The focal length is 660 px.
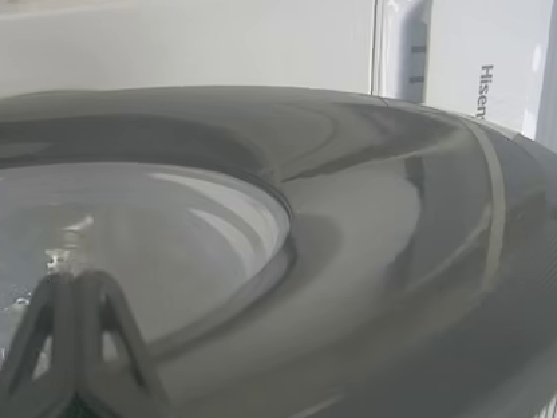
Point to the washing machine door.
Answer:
(415, 241)

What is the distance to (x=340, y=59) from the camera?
18.61 inches

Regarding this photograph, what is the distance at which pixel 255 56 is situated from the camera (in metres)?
0.461

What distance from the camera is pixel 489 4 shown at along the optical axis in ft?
1.537

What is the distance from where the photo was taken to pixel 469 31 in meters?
0.475

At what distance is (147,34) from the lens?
448 mm

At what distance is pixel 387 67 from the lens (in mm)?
479

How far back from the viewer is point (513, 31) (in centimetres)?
47.9
